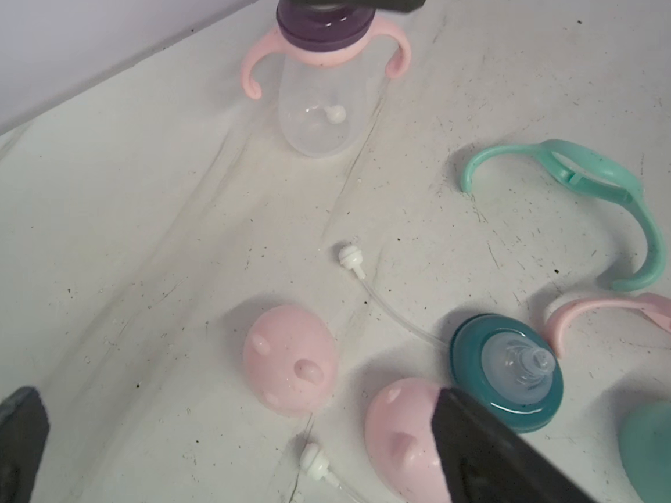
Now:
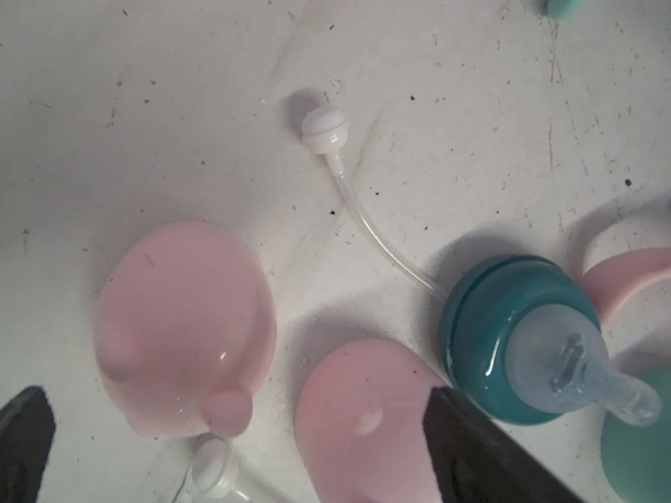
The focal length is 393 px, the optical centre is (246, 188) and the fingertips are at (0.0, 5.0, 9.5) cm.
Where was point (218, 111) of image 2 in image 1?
[297, 256]
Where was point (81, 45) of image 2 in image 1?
[233, 235]
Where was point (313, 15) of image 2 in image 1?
[338, 209]
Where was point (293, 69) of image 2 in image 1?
[332, 233]
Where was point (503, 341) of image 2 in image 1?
[478, 358]
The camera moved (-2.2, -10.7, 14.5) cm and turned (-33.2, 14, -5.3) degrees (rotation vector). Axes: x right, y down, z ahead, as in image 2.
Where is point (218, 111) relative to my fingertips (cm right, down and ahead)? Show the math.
Same point in image 1: (297, 256)
Lens distortion: small, but non-square pixels can throw off triangulation
Depth by eye ≈ 16.3 cm
Right of the camera ≈ -1.2 cm
Down from the camera ≈ -3.0 cm
From the fingertips = (right, down, depth) − fingertips = (-1.2, -3.0, 16.3) − (0.0, 5.0, 9.5) = (-1.2, -8.0, 6.8) cm
If I closed now, would that point be between the fingertips? no
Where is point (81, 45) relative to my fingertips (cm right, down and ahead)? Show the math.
Same point in image 1: (233, 235)
Lens distortion: small, but non-square pixels can throw off triangulation
Depth by eye ≈ 15.6 cm
Right of the camera ≈ -6.5 cm
Down from the camera ≈ -5.3 cm
From the fingertips = (right, down, depth) − fingertips = (-6.5, -5.3, 15.6) − (0.0, 5.0, 9.5) = (-6.5, -10.3, 6.1) cm
If I closed now, would that point be between the fingertips? no
